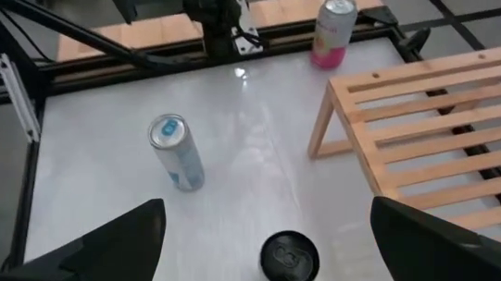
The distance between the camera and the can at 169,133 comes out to thirty-eight centimetres.
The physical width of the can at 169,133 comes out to five centimetres.
